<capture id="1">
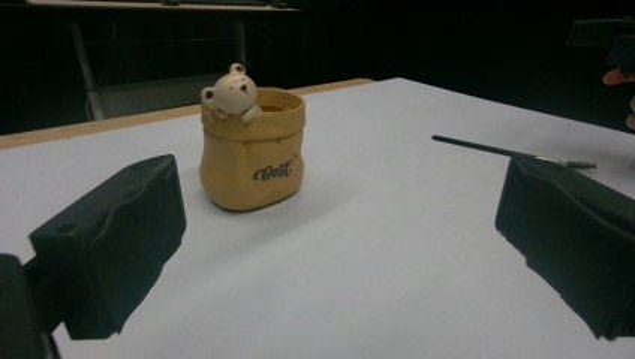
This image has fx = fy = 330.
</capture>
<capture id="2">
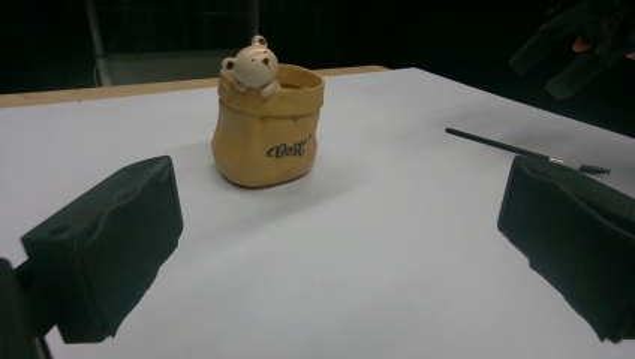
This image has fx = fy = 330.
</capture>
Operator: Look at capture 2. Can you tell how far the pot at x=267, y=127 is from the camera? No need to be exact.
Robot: roughly 22 cm
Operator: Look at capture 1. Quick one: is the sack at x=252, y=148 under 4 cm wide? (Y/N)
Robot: N
